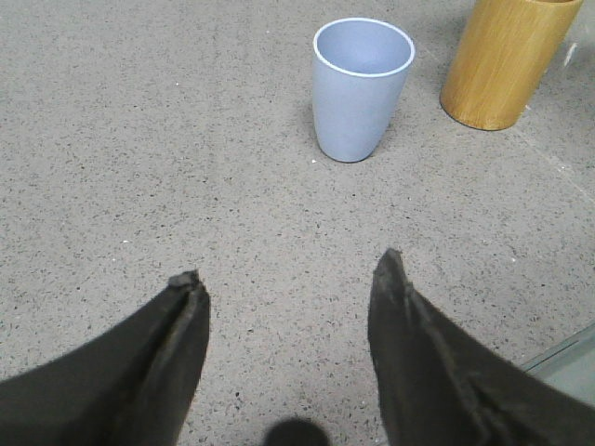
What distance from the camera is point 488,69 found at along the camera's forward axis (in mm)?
410

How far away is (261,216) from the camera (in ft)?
1.24

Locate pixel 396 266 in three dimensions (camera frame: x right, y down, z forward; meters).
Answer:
(0.024, 0.015, 0.110)

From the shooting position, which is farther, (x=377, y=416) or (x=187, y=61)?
(x=187, y=61)

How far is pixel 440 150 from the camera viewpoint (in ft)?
1.43

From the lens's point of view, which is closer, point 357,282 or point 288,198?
point 357,282

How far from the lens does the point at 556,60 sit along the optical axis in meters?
0.54

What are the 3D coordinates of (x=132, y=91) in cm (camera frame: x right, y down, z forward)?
(-17.0, -11.4, 47.1)

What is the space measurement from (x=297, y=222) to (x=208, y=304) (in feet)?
0.86

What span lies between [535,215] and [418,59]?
0.765ft

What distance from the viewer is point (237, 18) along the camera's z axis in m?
0.57

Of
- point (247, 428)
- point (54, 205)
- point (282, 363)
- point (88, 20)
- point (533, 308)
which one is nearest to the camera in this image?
point (247, 428)

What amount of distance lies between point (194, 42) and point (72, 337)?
35.7cm

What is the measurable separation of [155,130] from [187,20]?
19.6cm

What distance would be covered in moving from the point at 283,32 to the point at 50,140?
0.29m

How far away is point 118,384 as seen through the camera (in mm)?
69

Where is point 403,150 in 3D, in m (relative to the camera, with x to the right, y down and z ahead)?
(0.100, -0.049, 0.433)

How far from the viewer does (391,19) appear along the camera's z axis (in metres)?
0.58

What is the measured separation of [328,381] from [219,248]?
0.422ft

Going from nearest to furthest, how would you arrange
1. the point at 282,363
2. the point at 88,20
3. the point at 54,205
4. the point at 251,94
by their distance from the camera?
the point at 282,363, the point at 54,205, the point at 251,94, the point at 88,20

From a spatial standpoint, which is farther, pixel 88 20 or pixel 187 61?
pixel 88 20

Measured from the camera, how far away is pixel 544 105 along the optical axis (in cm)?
48.5

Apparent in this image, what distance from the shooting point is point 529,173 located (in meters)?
0.42
